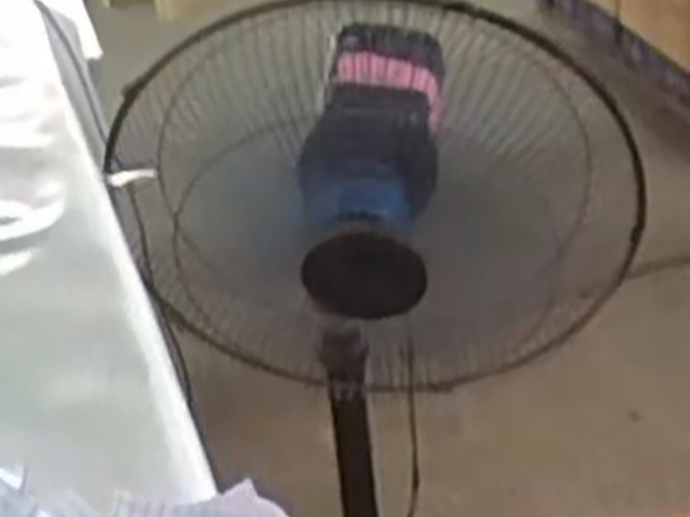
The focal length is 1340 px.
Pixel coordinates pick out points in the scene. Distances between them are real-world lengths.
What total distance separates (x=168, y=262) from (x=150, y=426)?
54.9 cm

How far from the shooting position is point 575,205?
99.7cm

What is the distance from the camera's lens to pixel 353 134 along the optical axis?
951 mm

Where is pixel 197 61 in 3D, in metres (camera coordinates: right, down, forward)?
(-0.107, -0.142, 0.962)

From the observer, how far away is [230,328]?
1099mm

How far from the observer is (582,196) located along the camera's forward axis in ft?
3.251

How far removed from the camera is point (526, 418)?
176.3 cm

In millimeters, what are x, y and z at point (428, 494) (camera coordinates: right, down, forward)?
(106, 302, 1718)

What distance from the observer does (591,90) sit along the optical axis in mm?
977

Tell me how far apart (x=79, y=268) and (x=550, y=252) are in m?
0.452

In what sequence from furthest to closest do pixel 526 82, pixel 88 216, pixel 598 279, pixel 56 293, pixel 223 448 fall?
pixel 223 448 → pixel 598 279 → pixel 526 82 → pixel 88 216 → pixel 56 293

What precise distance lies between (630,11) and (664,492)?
2.838ft

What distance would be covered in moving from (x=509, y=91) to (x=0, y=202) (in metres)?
0.362

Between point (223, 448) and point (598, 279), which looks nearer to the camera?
point (598, 279)

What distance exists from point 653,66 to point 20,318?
72.42 inches

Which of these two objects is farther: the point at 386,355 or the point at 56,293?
the point at 386,355

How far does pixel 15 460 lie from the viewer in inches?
21.23

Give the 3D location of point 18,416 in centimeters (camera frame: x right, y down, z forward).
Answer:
(-14.0, 6.8, 56.6)

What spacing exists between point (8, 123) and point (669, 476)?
1.189 m

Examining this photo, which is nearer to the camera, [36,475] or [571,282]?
[36,475]

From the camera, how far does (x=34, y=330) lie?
635 mm

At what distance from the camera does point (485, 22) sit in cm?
94.8

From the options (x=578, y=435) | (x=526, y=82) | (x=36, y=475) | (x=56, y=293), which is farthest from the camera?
(x=578, y=435)
